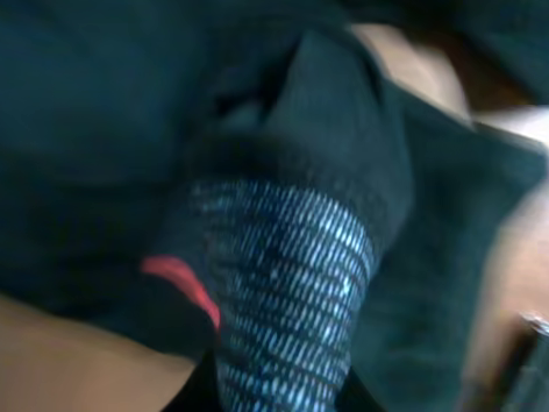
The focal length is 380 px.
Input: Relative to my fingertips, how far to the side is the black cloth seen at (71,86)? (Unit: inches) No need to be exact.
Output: 5 inches left
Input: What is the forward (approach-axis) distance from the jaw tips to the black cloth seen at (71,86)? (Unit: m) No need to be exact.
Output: 0.16 metres
